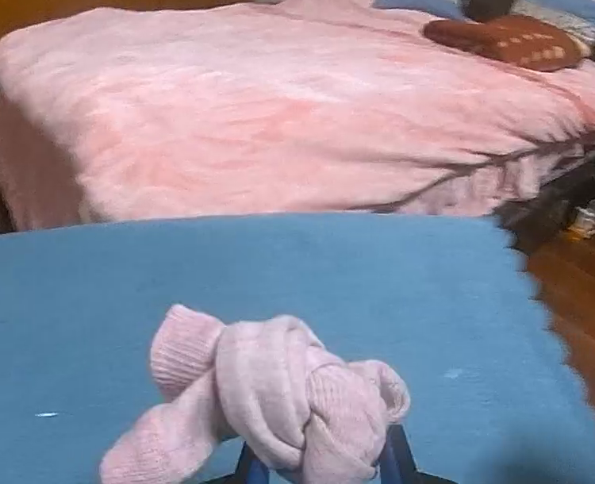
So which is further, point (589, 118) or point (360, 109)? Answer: Point (589, 118)
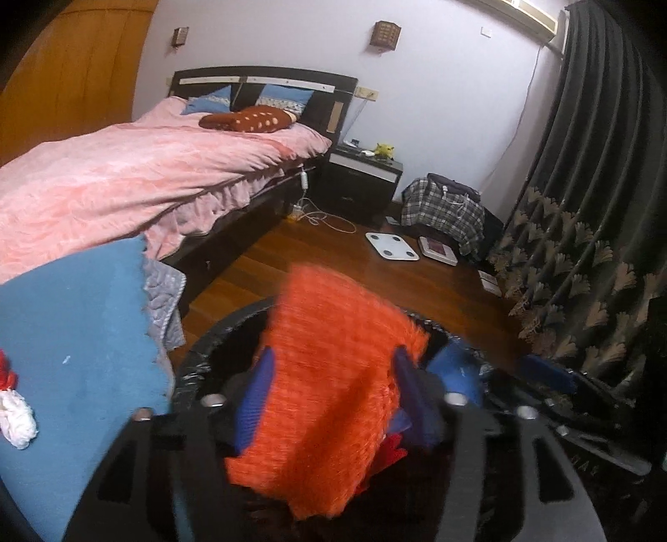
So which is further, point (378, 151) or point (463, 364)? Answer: Point (378, 151)
